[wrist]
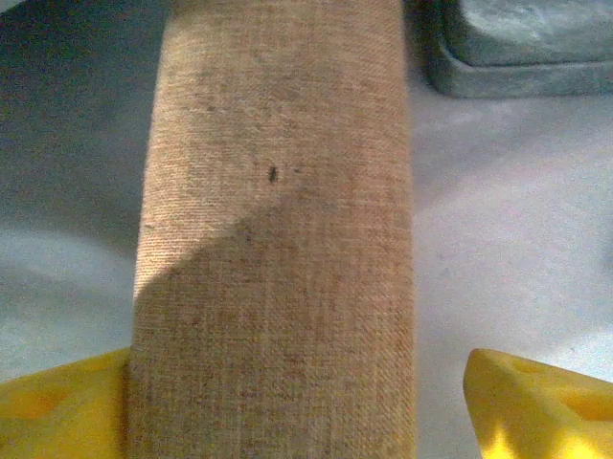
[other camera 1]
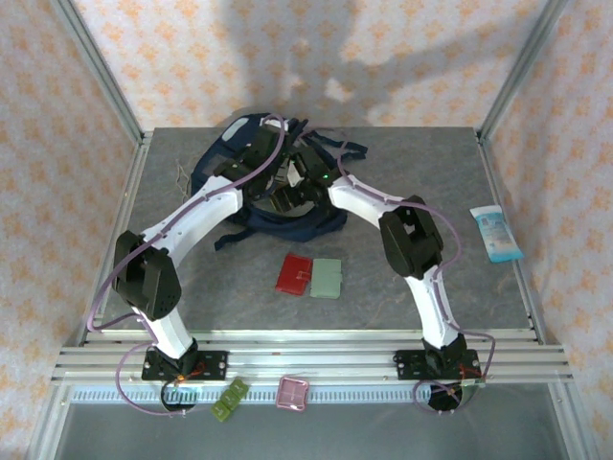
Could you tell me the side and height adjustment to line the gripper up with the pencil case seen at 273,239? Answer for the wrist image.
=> 8 millimetres left and 37 millimetres up to line up with the pencil case seen at 273,239.
